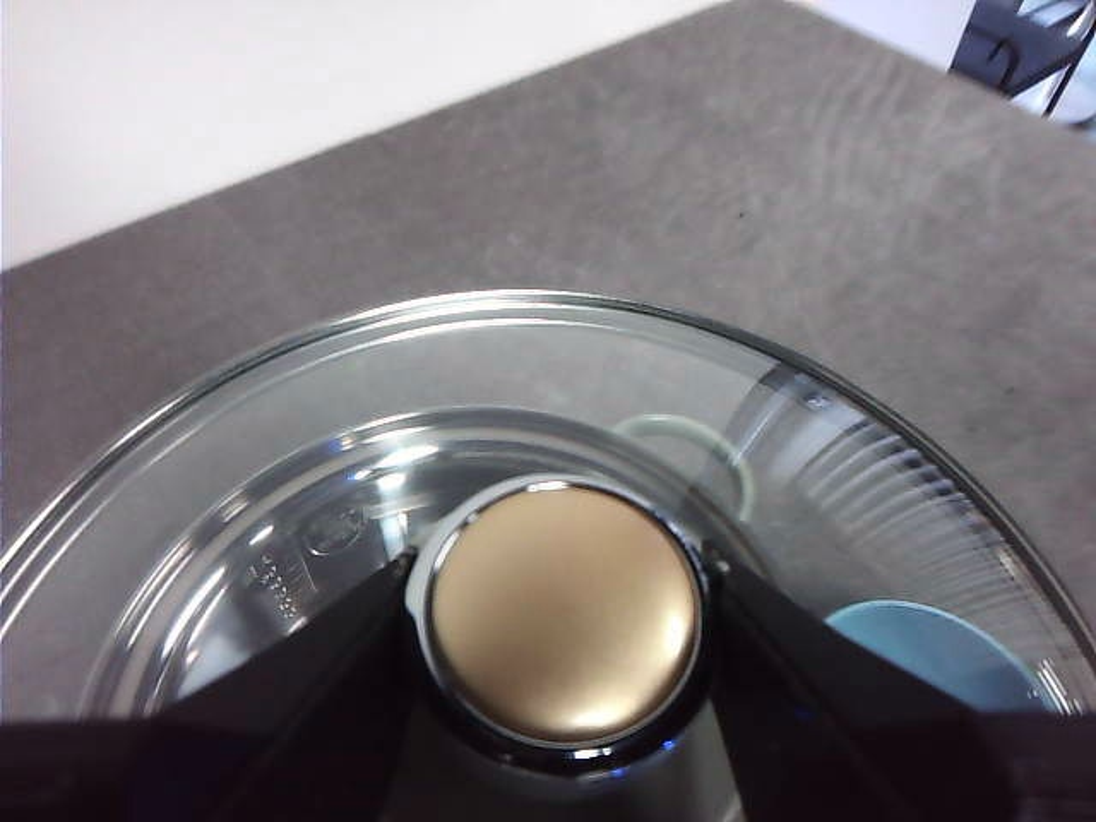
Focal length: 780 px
Q: Planning a pinch grasp on the round gold-looking knob: how wide is it?
A: 35 mm
B: 23 mm
C: 82 mm
D: 53 mm
A: A
Q: distance from camera to the lid near x=321, y=458?
A: 177 mm
B: 604 mm
C: 266 mm
D: 401 mm
A: A
Q: Any idea how far the lid near x=321, y=458 is from the round gold-looking knob near x=565, y=598?
A: 173 mm
B: 94 mm
A: B
